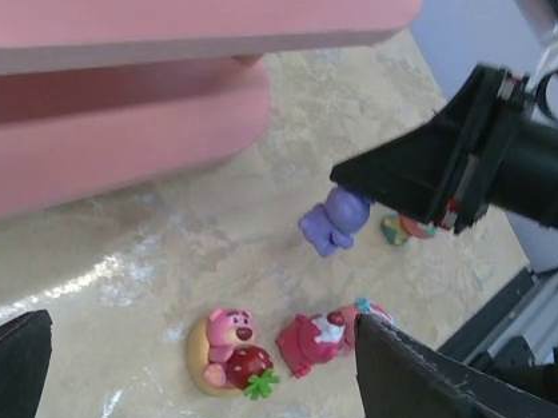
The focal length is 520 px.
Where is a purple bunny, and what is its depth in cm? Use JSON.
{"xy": [331, 223], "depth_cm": 38.6}
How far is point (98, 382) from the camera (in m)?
0.331
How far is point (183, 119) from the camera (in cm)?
40.7
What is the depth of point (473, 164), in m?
0.307
